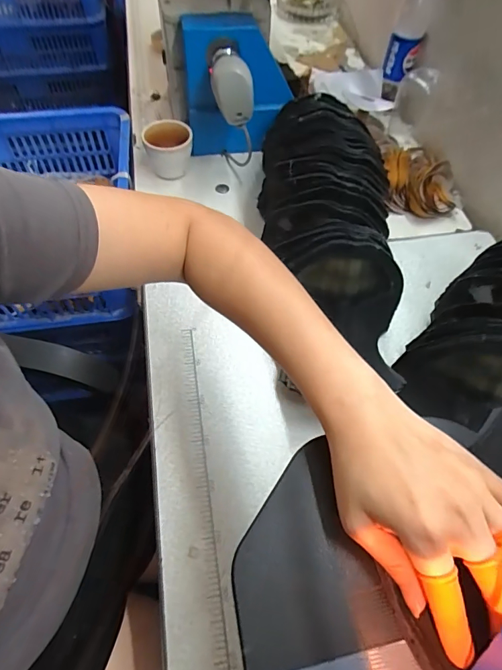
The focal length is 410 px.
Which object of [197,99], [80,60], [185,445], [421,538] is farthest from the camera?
[80,60]

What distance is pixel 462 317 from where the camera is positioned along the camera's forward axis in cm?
44.5

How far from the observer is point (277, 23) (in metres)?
1.018

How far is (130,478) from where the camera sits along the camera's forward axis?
0.493 metres

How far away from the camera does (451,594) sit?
21.0cm

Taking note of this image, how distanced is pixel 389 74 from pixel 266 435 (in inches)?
29.45

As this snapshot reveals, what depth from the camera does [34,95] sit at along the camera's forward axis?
4.334 ft

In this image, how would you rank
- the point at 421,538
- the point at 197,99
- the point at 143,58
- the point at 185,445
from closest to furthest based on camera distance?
the point at 421,538, the point at 185,445, the point at 197,99, the point at 143,58

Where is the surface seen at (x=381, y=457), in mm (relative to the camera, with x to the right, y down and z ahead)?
(75, 70, 238)

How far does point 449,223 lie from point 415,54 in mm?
338

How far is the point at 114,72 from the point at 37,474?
1.437 metres

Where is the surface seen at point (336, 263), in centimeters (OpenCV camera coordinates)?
(9.2, -7.7, 44.4)

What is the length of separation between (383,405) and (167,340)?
34.0 centimetres

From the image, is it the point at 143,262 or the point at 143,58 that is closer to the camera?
the point at 143,262

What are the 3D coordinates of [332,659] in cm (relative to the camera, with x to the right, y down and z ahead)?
(4.4, 17.7, 22.6)

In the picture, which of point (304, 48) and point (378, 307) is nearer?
point (378, 307)

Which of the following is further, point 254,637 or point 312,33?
point 312,33

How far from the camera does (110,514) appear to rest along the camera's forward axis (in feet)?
1.548

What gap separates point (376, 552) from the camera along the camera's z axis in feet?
0.776

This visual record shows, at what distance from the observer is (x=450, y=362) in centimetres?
43.8

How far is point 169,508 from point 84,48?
4.684ft

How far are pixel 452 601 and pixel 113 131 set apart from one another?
0.885m

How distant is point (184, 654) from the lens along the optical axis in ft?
1.202
